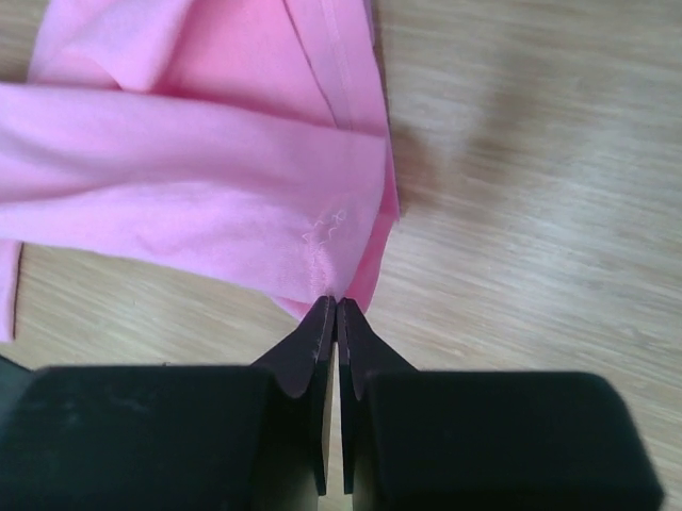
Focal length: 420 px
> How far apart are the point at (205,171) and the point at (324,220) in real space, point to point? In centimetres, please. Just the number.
7.4
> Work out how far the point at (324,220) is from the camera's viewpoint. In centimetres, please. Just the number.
19.0
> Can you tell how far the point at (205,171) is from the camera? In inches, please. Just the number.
8.5
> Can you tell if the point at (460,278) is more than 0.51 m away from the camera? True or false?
False.
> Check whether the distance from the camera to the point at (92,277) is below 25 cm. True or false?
False.
